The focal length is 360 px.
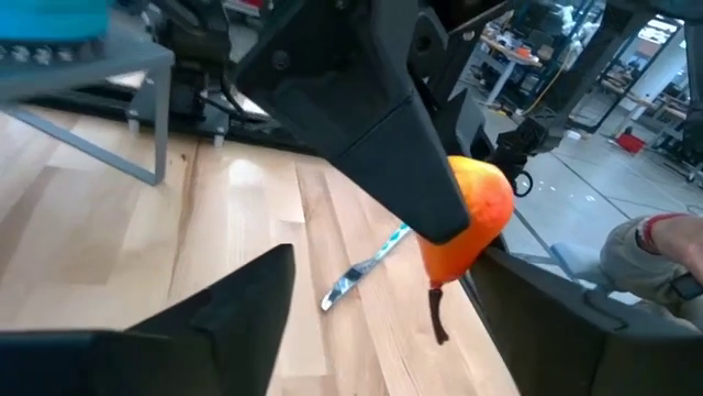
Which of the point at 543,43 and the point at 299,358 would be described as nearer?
the point at 299,358

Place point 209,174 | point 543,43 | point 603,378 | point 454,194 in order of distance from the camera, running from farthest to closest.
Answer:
point 543,43 > point 209,174 > point 454,194 > point 603,378

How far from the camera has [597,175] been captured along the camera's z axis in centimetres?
397.5

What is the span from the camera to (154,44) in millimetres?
315

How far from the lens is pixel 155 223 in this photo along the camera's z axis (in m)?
0.36

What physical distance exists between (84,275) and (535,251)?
2.42 m

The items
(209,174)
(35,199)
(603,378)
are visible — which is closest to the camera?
(603,378)

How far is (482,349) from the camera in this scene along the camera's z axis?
381 millimetres

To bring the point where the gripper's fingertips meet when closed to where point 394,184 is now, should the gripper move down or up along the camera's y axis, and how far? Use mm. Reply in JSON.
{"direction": "up", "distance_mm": 23}

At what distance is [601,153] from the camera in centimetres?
478.1

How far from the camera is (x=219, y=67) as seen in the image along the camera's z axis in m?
0.47

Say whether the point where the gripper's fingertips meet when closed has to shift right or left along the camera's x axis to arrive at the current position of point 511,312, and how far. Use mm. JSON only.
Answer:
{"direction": "right", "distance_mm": 28}

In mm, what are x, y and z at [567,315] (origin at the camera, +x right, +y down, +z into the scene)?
(40, 21, 66)

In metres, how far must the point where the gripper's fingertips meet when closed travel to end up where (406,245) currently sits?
0.38

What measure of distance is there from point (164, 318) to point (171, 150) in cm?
45.5

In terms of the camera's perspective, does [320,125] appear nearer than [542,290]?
No

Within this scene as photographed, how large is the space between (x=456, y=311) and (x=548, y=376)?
1.183 feet

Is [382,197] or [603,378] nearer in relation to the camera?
[603,378]

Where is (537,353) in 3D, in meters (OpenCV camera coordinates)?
(0.040, 0.033, 0.076)

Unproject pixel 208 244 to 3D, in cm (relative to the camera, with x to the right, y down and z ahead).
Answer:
(-14.8, 4.4, 35.9)

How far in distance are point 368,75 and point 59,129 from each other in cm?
47.2

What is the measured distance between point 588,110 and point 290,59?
621.3 centimetres

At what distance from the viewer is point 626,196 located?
3.74m

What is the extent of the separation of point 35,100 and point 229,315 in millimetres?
538

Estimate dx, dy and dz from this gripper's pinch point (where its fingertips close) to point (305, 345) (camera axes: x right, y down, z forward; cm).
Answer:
(-5.3, 10.7, 20.0)

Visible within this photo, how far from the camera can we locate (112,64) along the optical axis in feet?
0.88

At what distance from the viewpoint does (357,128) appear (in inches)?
3.66
